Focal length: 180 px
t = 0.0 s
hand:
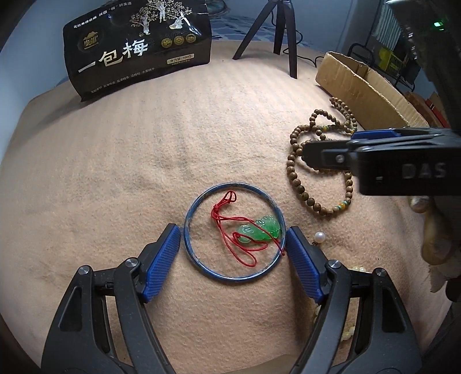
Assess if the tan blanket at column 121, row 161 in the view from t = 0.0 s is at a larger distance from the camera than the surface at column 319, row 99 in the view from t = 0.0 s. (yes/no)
No
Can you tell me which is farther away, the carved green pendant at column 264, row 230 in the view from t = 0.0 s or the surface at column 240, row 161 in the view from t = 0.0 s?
surface at column 240, row 161 in the view from t = 0.0 s
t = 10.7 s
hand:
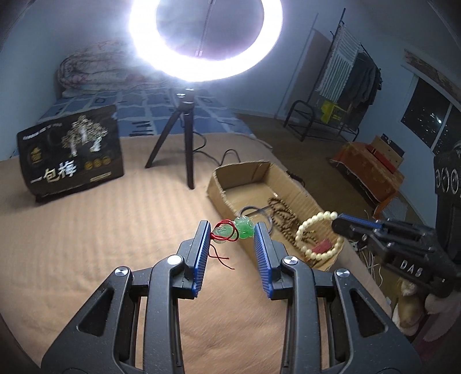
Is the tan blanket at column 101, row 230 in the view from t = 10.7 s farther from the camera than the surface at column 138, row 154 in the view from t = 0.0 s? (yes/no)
Yes
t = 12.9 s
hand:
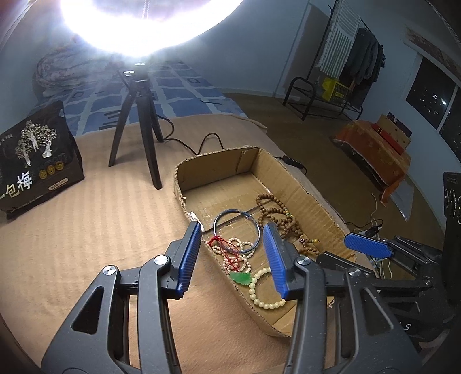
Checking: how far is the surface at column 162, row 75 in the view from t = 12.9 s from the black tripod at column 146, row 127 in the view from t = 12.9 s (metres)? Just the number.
0.772
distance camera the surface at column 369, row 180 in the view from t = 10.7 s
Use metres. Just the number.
1.221
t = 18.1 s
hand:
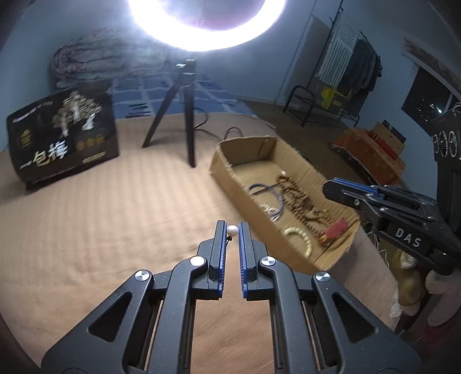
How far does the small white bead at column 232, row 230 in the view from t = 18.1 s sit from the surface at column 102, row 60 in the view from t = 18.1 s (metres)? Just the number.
1.058
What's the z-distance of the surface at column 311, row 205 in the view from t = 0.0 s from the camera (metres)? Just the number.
0.126
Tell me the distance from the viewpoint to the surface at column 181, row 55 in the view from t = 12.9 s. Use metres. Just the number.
1.164
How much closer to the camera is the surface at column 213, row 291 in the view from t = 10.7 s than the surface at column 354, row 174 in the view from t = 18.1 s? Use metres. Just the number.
1.091
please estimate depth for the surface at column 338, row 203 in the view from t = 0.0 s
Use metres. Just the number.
0.132
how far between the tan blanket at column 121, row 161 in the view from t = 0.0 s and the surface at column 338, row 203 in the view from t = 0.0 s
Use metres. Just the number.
0.197
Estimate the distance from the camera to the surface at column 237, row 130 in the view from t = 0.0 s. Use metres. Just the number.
0.167
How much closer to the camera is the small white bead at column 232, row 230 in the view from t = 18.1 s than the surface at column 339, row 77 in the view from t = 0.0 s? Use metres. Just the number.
0.072
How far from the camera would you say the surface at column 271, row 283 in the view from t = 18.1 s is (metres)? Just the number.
0.069
